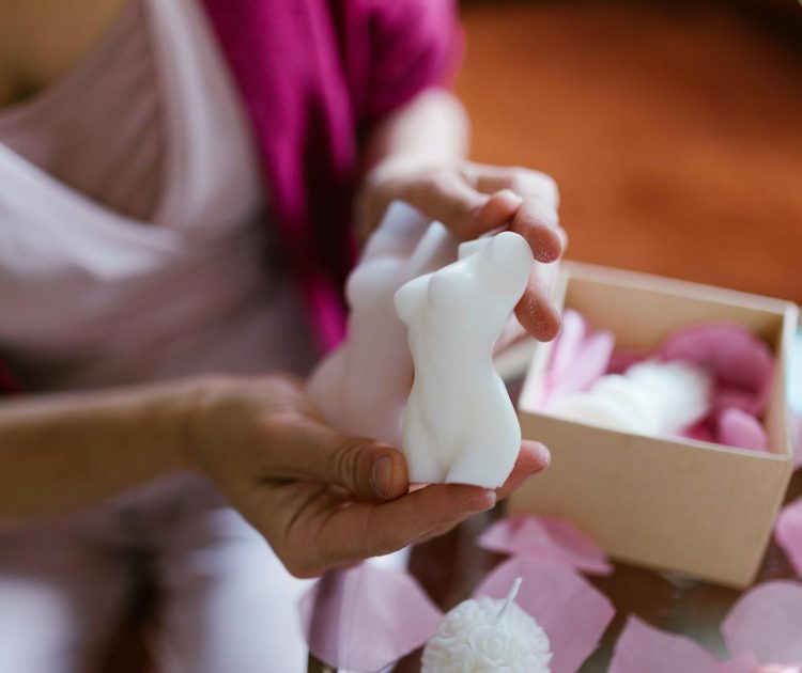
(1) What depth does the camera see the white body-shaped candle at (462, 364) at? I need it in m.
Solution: About 0.501m.
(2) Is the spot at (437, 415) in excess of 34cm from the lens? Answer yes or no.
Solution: Yes.
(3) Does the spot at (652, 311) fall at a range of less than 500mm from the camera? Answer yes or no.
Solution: No.
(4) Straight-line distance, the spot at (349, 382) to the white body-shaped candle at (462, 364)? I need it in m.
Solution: About 0.125m.
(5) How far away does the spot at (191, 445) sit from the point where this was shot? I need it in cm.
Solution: About 73.3cm.
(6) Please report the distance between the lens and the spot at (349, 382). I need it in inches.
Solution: About 24.2in.
